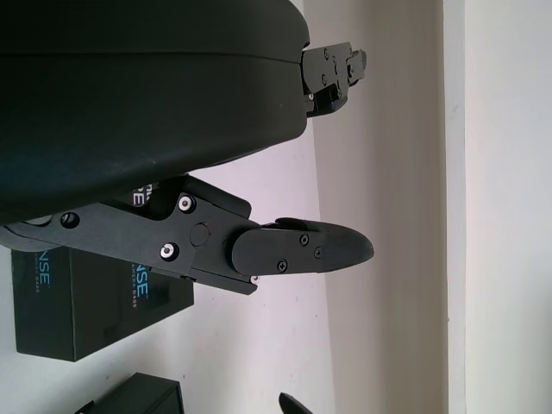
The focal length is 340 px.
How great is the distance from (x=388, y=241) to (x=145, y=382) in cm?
36.7

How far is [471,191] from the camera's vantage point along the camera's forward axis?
416 mm

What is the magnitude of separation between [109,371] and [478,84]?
17.64 inches

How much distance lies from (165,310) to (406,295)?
1.280 feet

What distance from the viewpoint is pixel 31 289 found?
14.0cm

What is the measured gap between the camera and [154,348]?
20.8 cm

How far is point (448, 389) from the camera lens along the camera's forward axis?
1.524 feet

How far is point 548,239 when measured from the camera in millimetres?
396

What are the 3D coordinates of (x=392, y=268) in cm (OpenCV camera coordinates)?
(16.4, 9.1, 47.4)

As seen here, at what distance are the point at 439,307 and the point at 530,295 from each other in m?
0.106

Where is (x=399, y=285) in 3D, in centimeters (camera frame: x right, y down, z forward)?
(17.6, 11.4, 47.5)

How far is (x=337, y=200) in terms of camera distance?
48.0 centimetres

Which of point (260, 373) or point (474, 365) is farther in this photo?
point (474, 365)

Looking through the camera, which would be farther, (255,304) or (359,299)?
(359,299)

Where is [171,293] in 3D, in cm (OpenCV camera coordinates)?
(-5.6, 4.9, 18.3)

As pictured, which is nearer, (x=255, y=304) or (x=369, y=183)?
(x=255, y=304)

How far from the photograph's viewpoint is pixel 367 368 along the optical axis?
52.2cm

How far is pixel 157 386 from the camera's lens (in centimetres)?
18.0

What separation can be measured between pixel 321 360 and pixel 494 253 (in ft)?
0.887

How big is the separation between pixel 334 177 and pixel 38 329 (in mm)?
392

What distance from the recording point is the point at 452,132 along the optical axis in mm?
386
